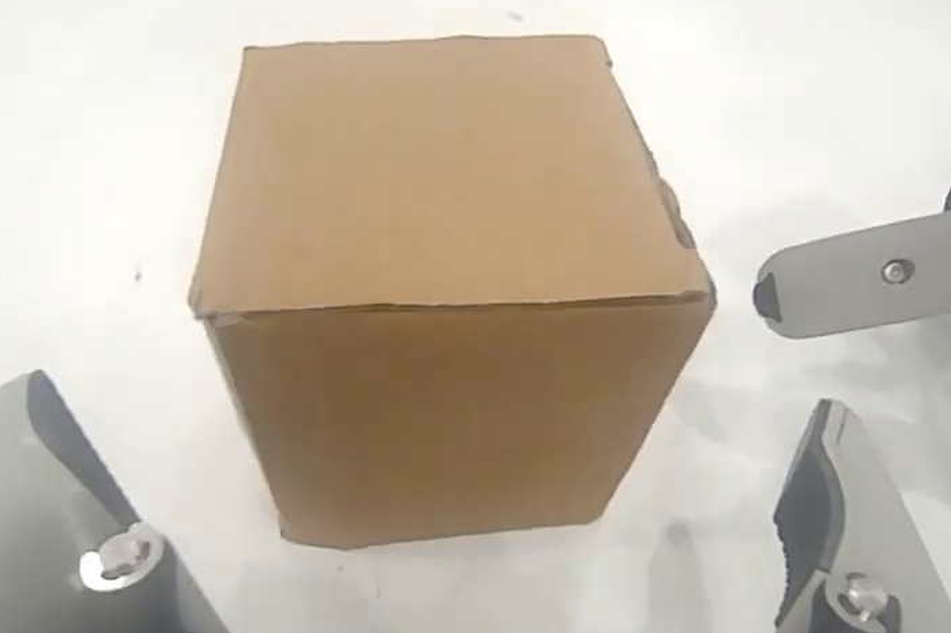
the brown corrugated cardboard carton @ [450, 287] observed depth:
100 mm.
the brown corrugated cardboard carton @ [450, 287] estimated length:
110 mm.
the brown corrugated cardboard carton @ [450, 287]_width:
78 mm.
